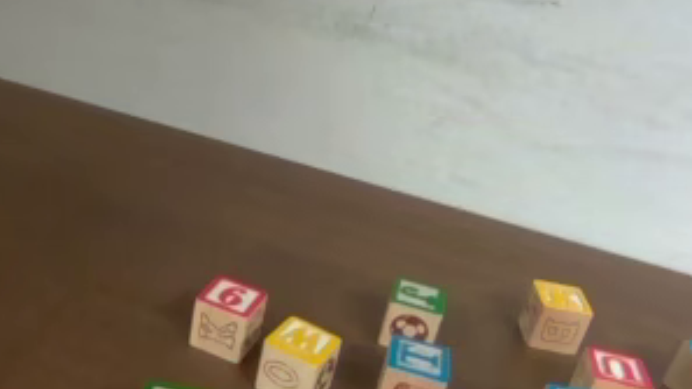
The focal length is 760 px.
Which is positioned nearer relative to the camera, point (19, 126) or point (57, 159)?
point (57, 159)

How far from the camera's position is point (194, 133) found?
0.66 meters

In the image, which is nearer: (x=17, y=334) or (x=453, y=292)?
(x=17, y=334)

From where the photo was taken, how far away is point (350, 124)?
0.63 metres

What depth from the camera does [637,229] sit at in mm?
610

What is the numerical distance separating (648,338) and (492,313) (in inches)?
4.01

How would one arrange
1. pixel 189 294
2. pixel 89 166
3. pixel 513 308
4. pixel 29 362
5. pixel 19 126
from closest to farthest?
pixel 29 362, pixel 189 294, pixel 513 308, pixel 89 166, pixel 19 126

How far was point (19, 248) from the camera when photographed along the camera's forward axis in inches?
17.44

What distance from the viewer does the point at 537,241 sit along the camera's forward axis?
609 millimetres

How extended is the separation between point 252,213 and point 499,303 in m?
0.18

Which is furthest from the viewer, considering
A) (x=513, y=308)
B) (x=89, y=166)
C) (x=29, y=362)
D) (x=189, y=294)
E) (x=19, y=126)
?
(x=19, y=126)

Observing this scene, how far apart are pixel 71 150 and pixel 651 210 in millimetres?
450

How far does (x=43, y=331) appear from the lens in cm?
37.7

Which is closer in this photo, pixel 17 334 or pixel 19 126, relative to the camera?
pixel 17 334

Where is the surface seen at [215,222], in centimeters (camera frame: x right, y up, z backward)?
(-9.3, -2.0, -52.8)

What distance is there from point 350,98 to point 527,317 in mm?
238

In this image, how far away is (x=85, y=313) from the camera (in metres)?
0.40

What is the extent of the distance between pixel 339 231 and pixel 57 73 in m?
0.32

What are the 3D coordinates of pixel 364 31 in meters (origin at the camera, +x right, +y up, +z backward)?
(0.012, 0.126, -0.602)

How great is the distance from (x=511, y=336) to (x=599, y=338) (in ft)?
0.21

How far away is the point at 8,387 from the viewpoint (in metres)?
0.33

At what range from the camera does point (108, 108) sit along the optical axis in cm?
68.1

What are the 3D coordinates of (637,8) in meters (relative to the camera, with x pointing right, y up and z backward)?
(0.196, 0.126, -0.554)
